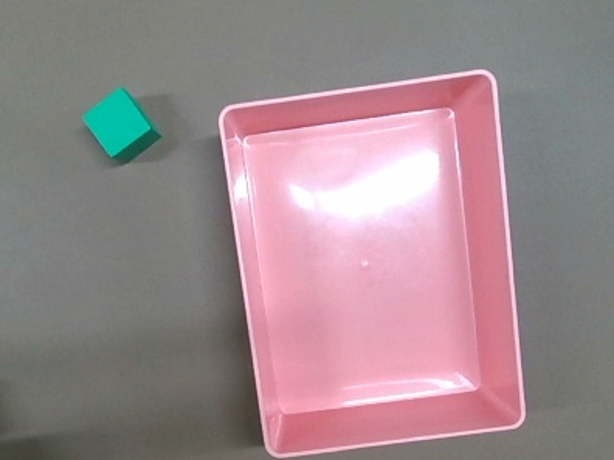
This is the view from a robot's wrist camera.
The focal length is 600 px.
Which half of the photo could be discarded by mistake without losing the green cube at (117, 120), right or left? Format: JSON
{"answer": "right"}

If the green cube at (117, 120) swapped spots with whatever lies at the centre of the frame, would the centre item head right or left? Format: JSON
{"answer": "left"}

